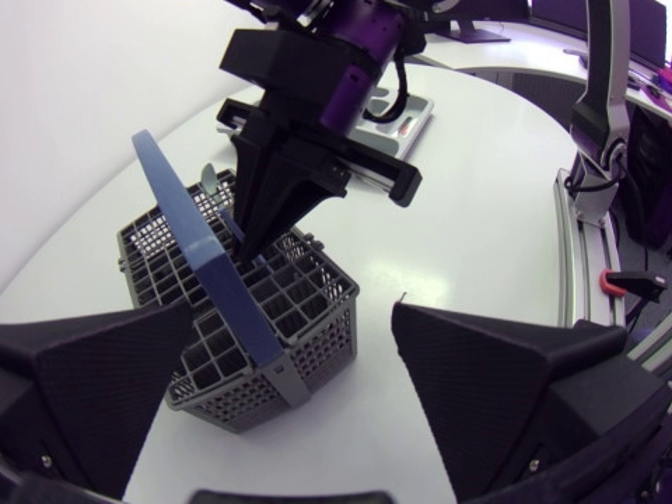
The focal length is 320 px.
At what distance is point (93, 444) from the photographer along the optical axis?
0.04 metres

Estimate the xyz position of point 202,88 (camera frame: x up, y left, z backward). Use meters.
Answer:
(0.478, 0.381, -0.781)

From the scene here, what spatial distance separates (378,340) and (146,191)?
518 mm

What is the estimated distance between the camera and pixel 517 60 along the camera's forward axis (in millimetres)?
883

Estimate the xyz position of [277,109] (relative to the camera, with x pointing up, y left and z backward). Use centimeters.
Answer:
(8.5, 3.3, -17.4)

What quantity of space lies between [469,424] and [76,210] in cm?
80.4

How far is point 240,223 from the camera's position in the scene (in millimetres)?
199

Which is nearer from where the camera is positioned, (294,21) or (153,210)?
(294,21)

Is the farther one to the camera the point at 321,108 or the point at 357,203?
the point at 357,203

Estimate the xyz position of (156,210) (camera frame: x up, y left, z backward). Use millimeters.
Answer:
(42, 188, -293)

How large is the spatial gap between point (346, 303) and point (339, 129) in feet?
0.37

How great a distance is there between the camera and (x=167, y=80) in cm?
66.6

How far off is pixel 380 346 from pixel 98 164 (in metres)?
0.72

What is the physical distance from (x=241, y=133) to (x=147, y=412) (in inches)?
7.10

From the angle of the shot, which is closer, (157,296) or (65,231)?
(157,296)

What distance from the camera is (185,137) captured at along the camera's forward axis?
672mm

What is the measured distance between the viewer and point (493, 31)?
1210 mm

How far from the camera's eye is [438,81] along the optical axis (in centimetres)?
73.7

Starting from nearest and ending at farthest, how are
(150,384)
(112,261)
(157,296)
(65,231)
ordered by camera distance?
(150,384) → (157,296) → (112,261) → (65,231)

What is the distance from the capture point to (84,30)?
398mm

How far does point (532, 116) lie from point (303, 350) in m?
0.71

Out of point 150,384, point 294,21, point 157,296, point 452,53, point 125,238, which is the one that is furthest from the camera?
point 452,53

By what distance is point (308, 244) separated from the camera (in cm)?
24.5
